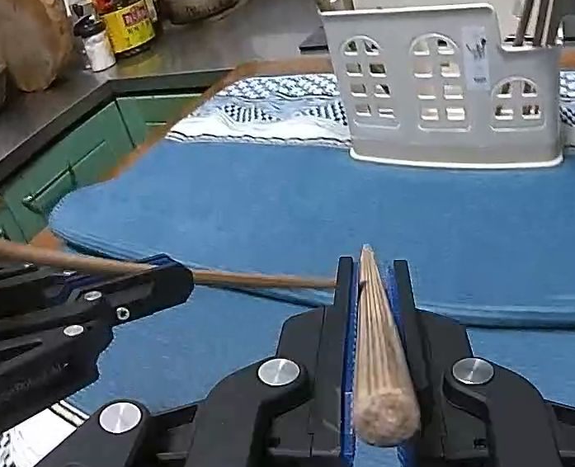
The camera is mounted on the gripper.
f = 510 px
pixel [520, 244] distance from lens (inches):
12.6
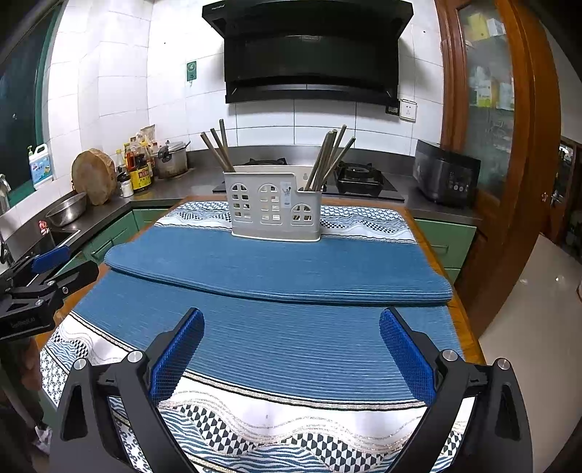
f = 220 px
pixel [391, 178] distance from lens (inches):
39.5
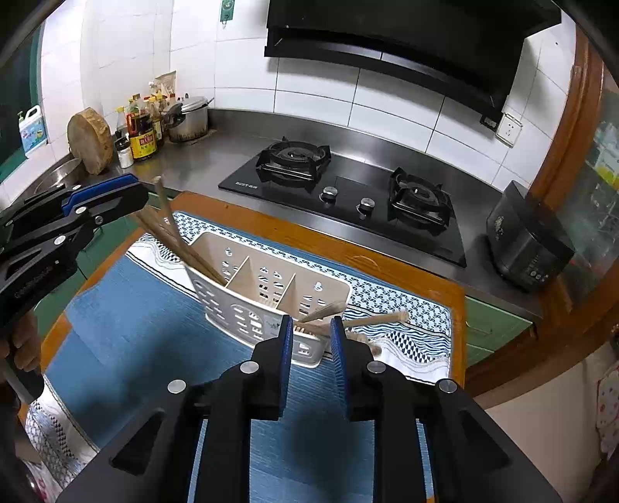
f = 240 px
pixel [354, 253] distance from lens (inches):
19.6
